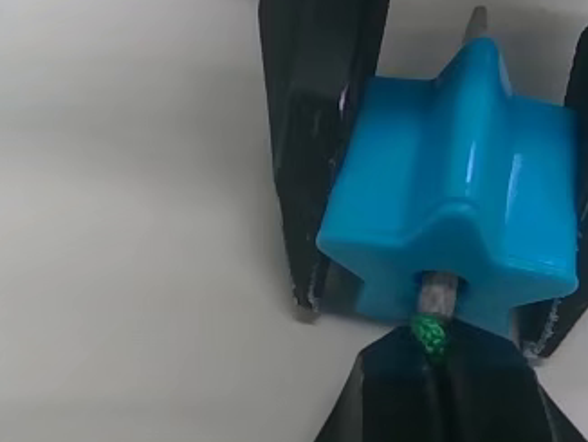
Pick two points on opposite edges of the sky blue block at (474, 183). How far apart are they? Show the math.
Actual span: about 3.1 cm
Endpoints: (343, 164), (575, 198)
Span in pixels = sqrt((575 - 343)^2 + (198 - 164)^2) = 234 px
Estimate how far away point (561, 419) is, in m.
0.074
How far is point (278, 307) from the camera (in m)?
0.109
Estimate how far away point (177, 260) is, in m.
0.112
